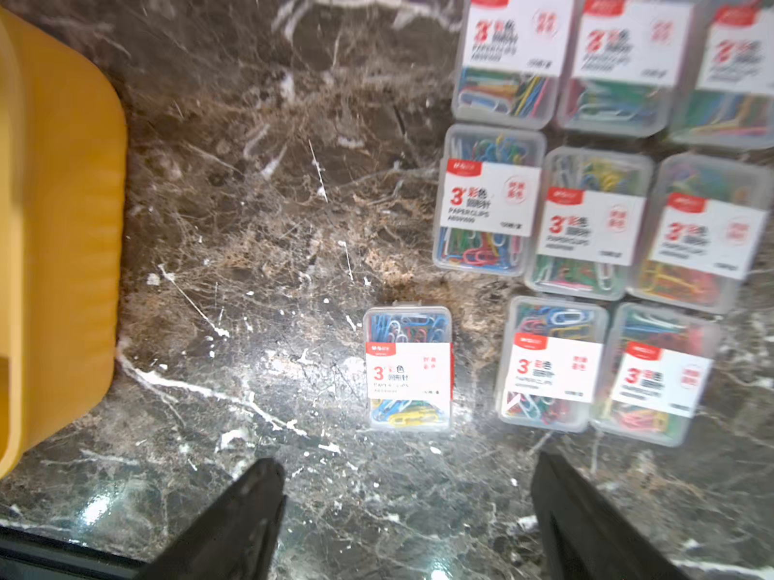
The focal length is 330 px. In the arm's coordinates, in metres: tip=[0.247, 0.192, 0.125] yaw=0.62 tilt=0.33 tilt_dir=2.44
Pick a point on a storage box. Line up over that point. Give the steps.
Storage box: at (46, 200)
Spot straight below the gripper: (423, 359)
Gap right in the image ≈ -0.181 m
Gap up in the image ≈ 0.079 m
Image right, in the arm's axes = (cos(yaw), sin(yaw)) = (cos(0.62), sin(0.62)) = (0.814, 0.581)
Image up, in the arm's axes = (-sin(yaw), cos(yaw)) = (-0.581, 0.814)
Move = gap right * image right + gap up * image up = -0.181 * (0.814, 0.581) + 0.079 * (-0.581, 0.814) = (-0.193, -0.041) m
Target = tip + move = (0.247, 0.192) + (-0.193, -0.041) = (0.054, 0.151) m
Length of the move = sqrt((-0.193)^2 + (-0.041)^2) = 0.197 m
Lined up before the move (within 0.02 m)? 0.197 >= 0.02, so no
